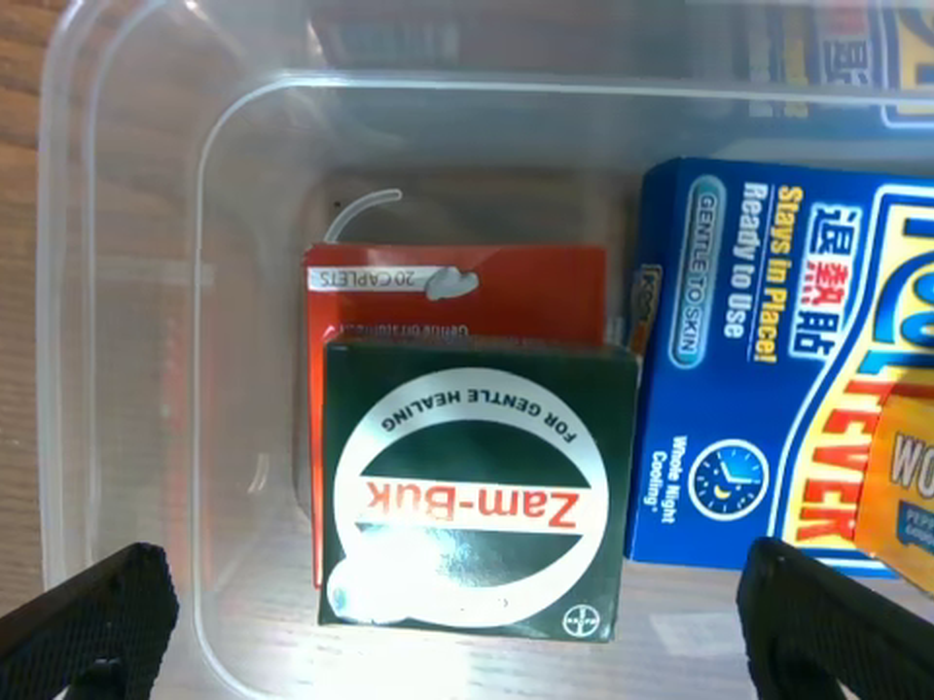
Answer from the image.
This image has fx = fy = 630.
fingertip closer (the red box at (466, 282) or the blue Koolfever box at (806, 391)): red box
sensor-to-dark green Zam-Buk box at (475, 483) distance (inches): 5
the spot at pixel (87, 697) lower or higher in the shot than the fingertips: lower
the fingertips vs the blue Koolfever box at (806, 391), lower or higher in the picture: lower
